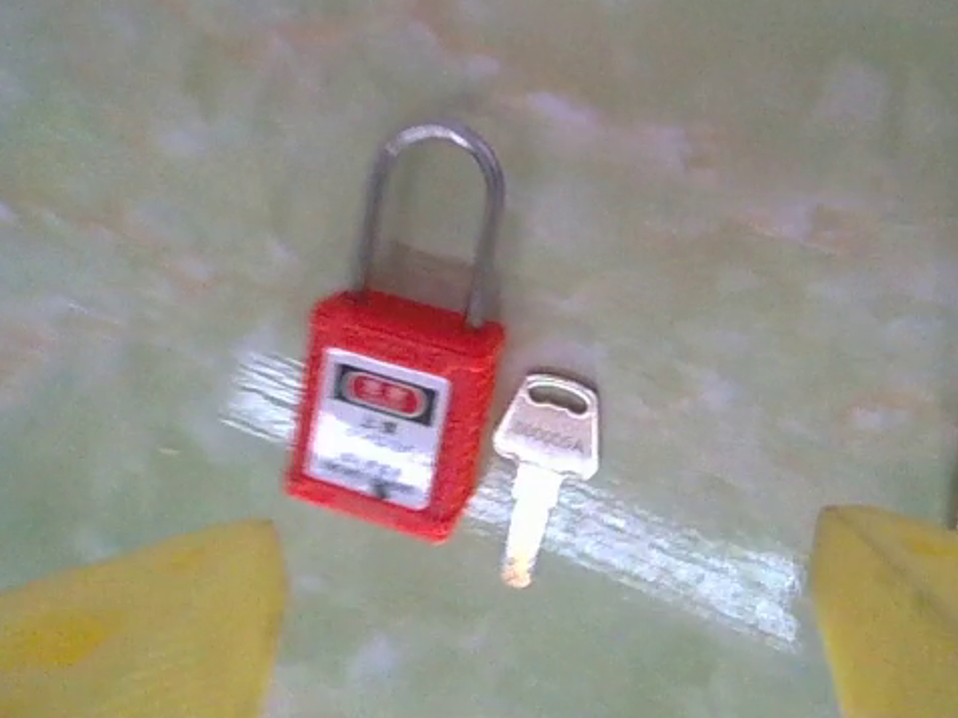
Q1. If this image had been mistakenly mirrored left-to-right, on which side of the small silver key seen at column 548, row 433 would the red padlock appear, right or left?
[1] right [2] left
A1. 1

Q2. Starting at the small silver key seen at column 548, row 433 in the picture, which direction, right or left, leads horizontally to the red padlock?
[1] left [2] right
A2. 1

